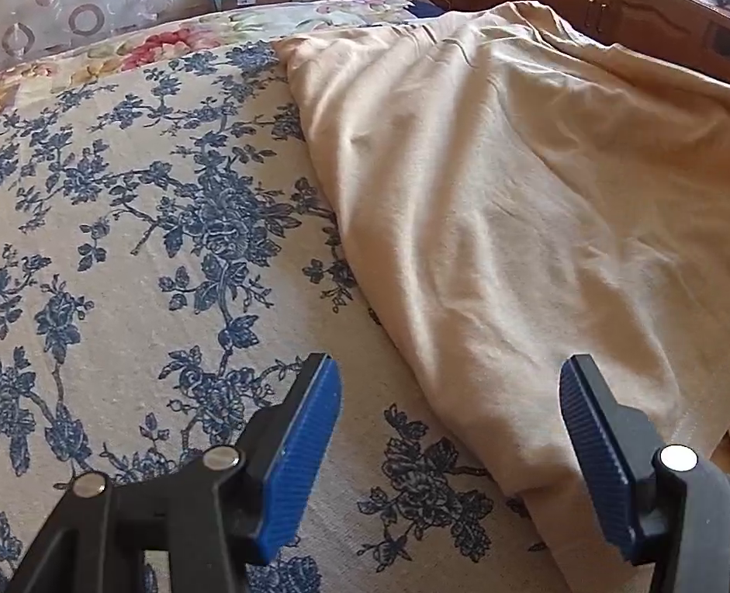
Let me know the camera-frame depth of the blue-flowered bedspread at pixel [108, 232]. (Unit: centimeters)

21.2 centimeters.

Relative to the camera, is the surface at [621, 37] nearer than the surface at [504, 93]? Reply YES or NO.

NO.

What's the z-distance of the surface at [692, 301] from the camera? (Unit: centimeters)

15.9 centimeters.

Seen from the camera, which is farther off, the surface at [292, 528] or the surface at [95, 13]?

The surface at [95, 13].

